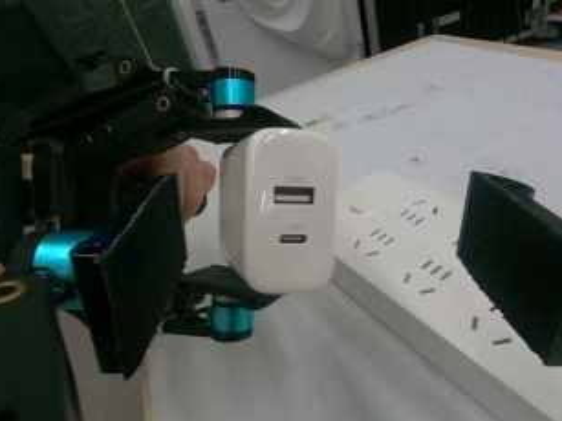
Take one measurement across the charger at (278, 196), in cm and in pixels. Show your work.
Physical size ≈ 4.6 cm
Opposite edges: (278, 129), (278, 291)
Size in pixels = 291 - 129 = 162 px
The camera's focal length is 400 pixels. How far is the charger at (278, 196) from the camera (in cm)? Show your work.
Depth = focal length × physical size / size in pixels = 400 × 4.6 / 162 = 11.4 cm
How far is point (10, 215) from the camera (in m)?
0.138
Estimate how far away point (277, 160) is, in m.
0.111
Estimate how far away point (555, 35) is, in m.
2.457
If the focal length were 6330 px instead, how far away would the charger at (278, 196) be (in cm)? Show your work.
Depth = focal length × physical size / size in pixels = 6330 × 4.6 / 162 = 179.7 cm
